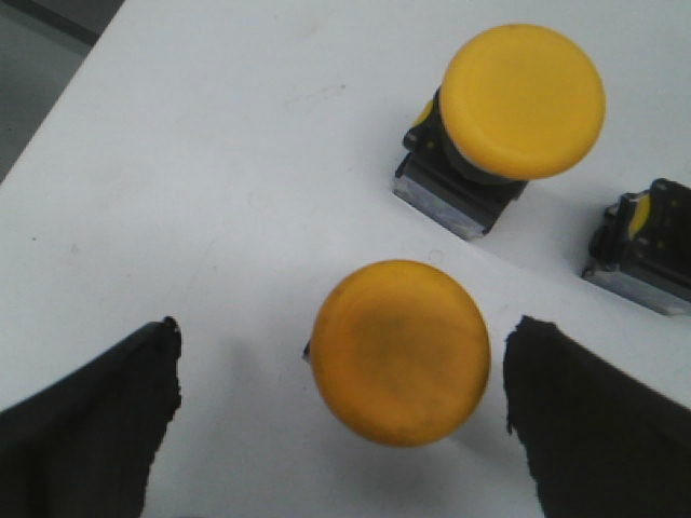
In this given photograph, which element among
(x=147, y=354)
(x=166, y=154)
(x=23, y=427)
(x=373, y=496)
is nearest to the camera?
(x=23, y=427)

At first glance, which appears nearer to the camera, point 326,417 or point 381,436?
point 381,436

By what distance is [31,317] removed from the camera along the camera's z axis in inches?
7.16

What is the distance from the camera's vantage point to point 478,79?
0.125 meters

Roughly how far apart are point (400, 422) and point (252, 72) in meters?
0.147

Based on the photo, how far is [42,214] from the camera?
0.189 meters

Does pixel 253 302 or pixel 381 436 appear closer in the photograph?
pixel 381 436

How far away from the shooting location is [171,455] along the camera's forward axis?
0.573 feet

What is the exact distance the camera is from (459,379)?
111 millimetres

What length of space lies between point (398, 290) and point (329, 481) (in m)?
0.093

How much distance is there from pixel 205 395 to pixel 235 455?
22 mm

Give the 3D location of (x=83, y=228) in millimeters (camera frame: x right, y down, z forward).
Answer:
(-93, -2, 189)

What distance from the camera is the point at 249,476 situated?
174mm

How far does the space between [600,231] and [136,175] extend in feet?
0.554

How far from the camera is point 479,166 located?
0.128 m

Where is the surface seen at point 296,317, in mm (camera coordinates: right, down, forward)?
(-18, 29, 185)

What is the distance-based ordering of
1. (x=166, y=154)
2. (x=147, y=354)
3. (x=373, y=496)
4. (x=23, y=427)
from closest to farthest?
(x=23, y=427) → (x=147, y=354) → (x=373, y=496) → (x=166, y=154)

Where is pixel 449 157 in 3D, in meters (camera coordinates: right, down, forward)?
(0.029, -0.022, 0.149)

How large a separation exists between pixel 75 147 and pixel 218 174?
0.053 metres

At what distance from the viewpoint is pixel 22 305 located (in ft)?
0.599

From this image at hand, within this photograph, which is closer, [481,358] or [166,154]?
[481,358]

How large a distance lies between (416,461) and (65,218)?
148 millimetres

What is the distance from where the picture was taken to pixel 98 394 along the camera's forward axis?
8.0cm
